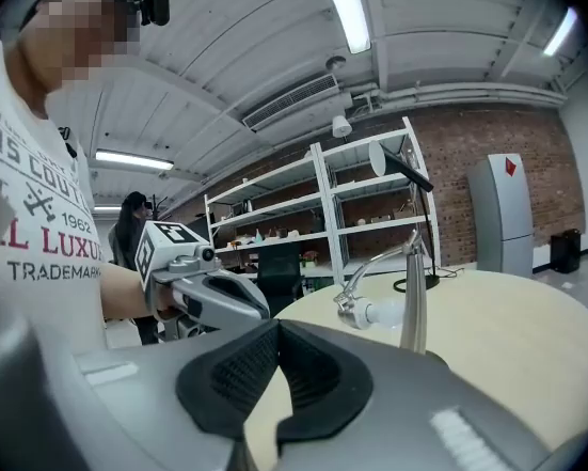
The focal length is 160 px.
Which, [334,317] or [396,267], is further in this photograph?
[396,267]

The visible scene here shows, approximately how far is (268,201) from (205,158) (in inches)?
62.11

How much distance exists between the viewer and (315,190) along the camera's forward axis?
2207mm

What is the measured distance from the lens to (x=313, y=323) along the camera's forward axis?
454 mm

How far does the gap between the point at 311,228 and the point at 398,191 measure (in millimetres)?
1238

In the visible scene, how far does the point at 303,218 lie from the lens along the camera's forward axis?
2317 millimetres

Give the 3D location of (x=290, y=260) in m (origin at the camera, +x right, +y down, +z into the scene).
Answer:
(-0.029, 0.236, 1.530)

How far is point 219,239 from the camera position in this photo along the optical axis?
288.6cm

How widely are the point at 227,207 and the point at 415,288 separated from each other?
3.103 metres

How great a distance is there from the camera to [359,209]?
6.647 feet

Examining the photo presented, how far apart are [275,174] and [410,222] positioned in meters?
1.484

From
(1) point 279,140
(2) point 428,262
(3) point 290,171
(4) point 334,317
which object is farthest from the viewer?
(1) point 279,140

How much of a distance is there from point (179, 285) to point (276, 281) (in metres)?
1.424

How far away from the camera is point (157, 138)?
167.5 cm

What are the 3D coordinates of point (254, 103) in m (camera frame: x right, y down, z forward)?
(-0.475, -1.701, 1.693)

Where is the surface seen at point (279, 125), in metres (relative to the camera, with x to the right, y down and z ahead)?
(-0.174, -1.424, 1.852)

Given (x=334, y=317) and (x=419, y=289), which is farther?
(x=334, y=317)

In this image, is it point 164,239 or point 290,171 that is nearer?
point 164,239

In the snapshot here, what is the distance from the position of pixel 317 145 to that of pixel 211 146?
6.284 feet

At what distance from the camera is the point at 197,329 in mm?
163

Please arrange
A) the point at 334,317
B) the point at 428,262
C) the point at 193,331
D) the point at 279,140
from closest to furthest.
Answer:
the point at 193,331 < the point at 334,317 < the point at 428,262 < the point at 279,140

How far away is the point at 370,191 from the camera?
1.814 m

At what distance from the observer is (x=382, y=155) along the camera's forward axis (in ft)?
1.717
